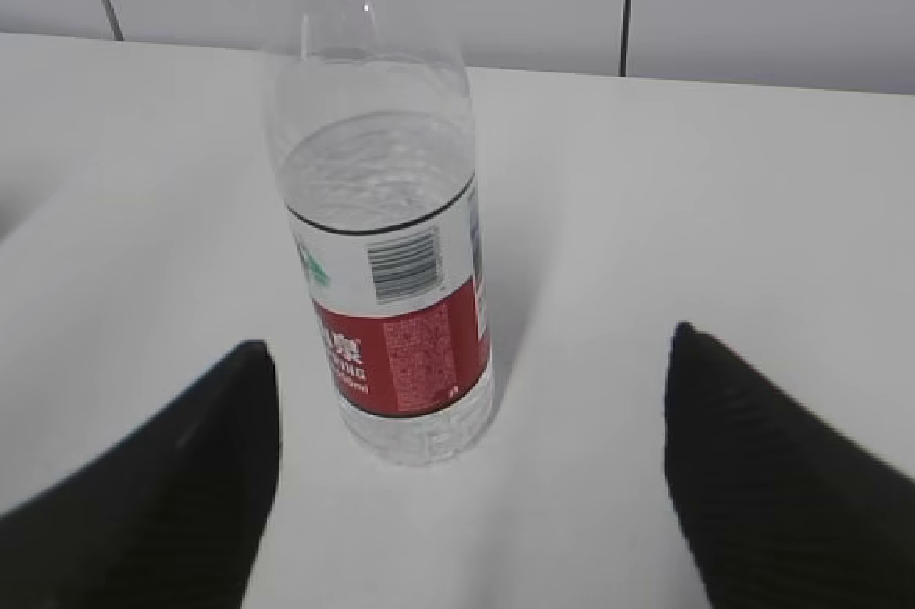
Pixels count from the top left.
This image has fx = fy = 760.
The depth of the bottle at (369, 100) is 8.2 inches.
The sideways correction needed to align the end effector with the bottle is 1.0 inches to the left.
In the gripper's camera frame, the direction toward the bottle is up.
